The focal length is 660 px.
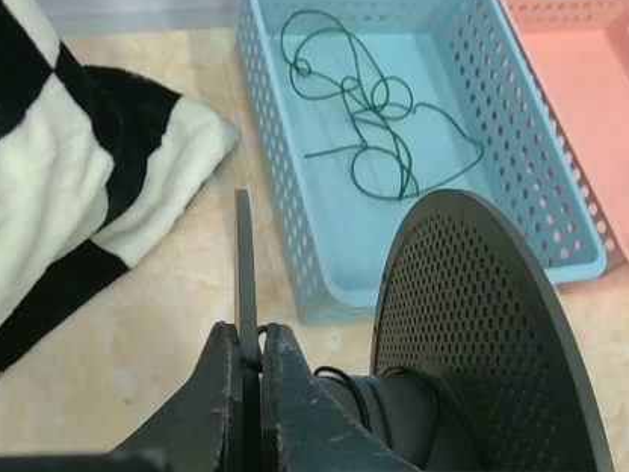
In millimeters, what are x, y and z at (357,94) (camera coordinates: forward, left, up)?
(577, -36, 122)

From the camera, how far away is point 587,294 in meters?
0.557

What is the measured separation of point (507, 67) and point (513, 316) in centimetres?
41.4

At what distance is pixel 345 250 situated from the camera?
50.5 centimetres

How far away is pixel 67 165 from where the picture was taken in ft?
1.209

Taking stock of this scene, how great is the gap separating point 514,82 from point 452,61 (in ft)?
0.283

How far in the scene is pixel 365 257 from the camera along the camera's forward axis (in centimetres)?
50.7

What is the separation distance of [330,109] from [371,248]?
0.427ft

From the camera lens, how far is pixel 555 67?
66.6 centimetres

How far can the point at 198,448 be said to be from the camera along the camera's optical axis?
80 millimetres

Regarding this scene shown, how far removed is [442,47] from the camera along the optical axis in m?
0.619

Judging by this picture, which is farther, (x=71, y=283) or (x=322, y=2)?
(x=322, y=2)

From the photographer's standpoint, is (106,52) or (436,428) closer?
(436,428)

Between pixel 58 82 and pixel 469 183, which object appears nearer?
pixel 58 82

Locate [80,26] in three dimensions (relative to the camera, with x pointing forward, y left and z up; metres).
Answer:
(0.548, 0.201, 0.179)

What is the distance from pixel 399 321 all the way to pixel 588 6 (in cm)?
55.3

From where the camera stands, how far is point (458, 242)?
202mm
